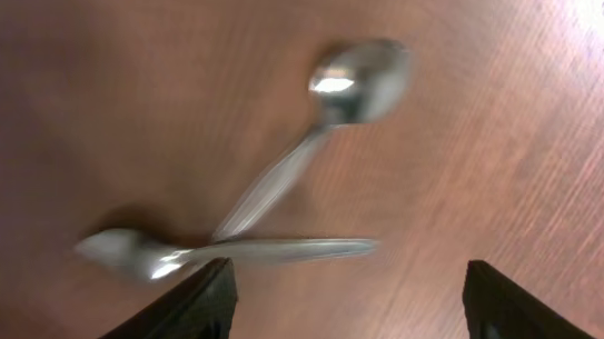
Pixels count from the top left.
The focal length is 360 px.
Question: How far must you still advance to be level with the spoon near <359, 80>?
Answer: 65mm

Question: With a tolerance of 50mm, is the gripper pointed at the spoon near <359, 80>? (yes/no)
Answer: Yes

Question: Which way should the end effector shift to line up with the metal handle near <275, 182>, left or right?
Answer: Left

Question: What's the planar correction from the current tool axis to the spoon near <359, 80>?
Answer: 5mm to the right, then 36mm up

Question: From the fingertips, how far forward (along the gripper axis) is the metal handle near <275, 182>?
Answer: 61mm

